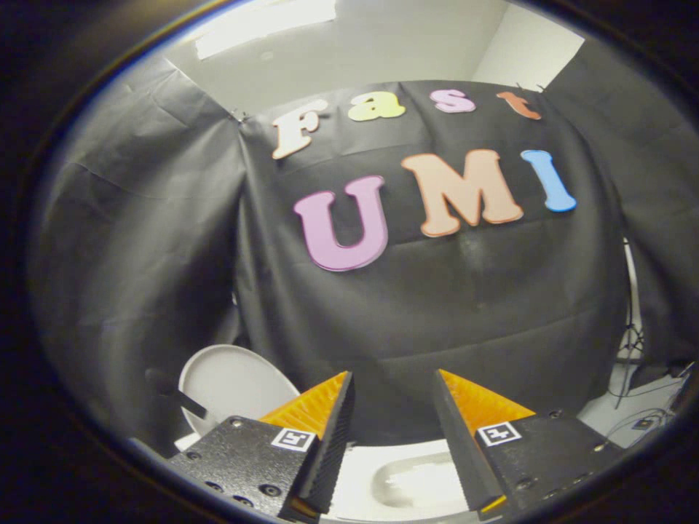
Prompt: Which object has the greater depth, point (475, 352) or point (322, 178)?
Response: point (322, 178)

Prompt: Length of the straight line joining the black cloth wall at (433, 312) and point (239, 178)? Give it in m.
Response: 0.956 m

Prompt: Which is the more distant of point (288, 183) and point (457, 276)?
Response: point (288, 183)

